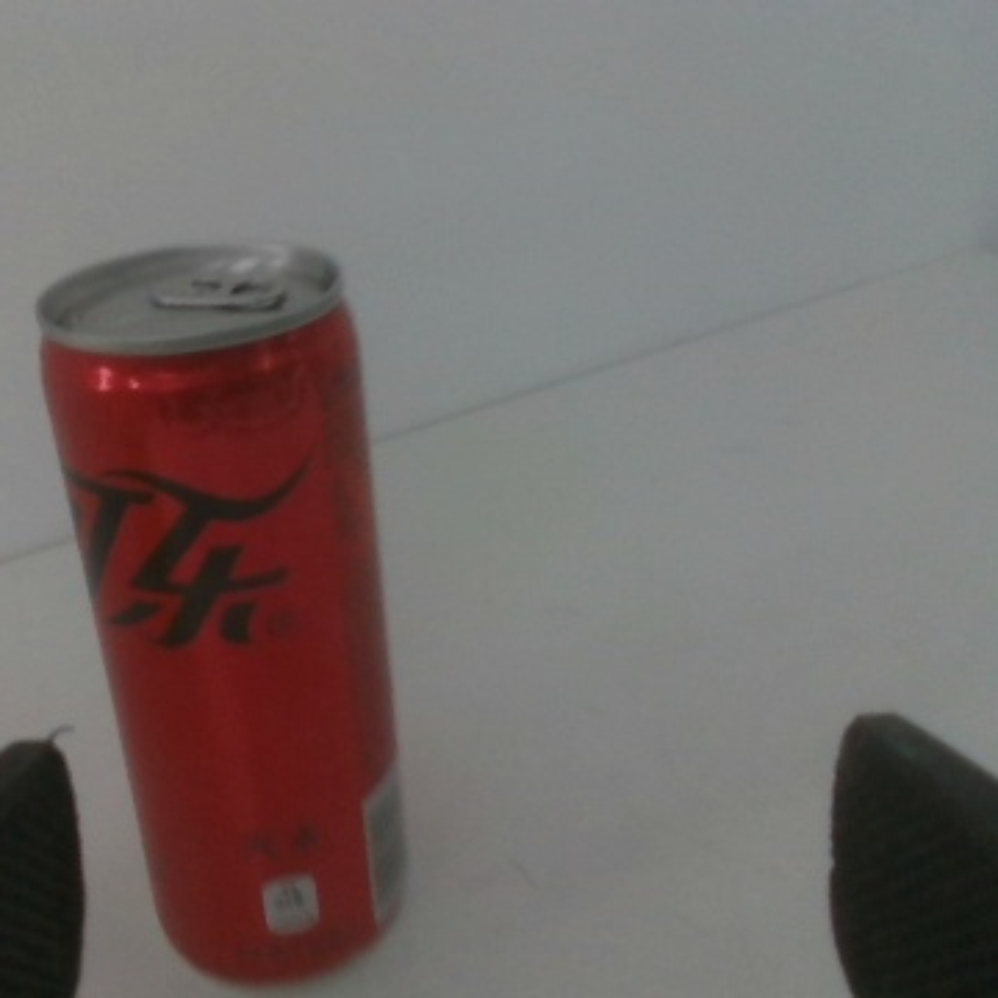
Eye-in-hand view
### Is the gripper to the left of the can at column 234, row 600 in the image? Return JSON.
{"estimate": false}

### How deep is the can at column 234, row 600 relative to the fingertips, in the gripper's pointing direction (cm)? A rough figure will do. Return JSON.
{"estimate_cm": 10}

